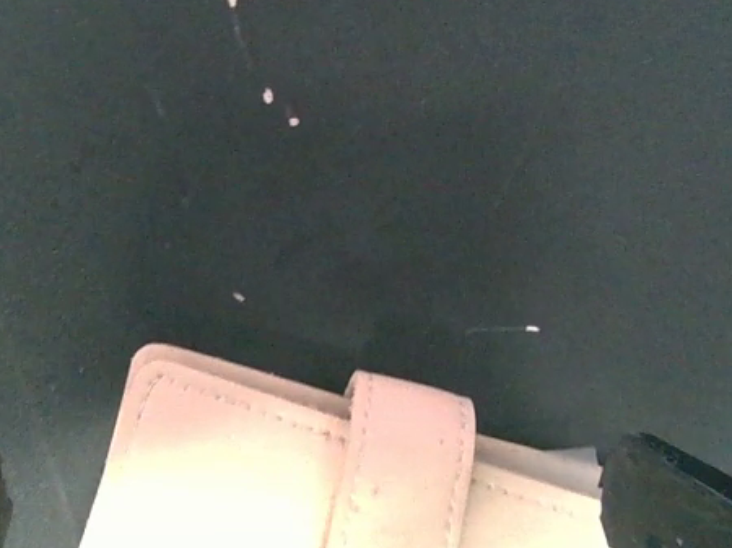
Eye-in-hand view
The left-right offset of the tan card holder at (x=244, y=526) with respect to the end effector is 10 mm left.
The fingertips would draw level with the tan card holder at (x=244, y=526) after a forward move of 7 mm.
